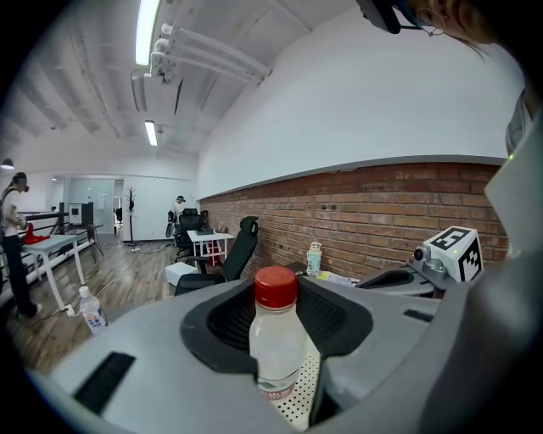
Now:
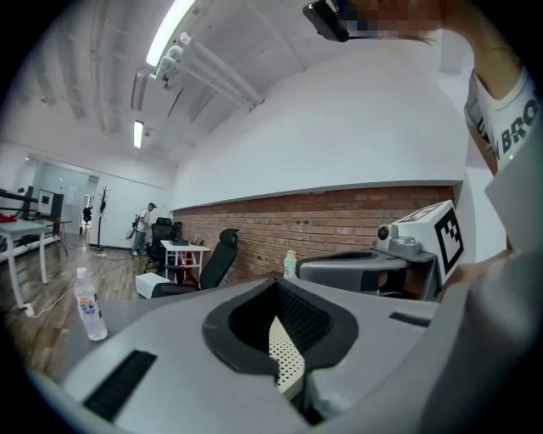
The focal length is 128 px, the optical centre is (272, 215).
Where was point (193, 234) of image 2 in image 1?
[218, 222]
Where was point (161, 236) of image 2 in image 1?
[189, 226]
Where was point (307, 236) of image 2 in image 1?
[335, 224]
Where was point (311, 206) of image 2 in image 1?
[339, 187]
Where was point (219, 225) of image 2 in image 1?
[241, 212]
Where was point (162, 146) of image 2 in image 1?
[179, 139]
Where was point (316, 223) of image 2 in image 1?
[346, 208]
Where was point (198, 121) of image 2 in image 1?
[209, 108]
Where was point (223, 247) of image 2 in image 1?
[243, 236]
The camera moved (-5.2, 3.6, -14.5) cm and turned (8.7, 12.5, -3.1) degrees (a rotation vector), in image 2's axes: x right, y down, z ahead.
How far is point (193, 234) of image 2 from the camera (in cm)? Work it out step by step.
Match in image 1: (218, 222)
Lens distortion: too large to triangulate
Depth by eye ≈ 232.0 cm
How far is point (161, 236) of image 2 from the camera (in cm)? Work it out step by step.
Match in image 1: (189, 226)
Lens distortion: too large to triangulate
Depth by eye ≈ 230.4 cm
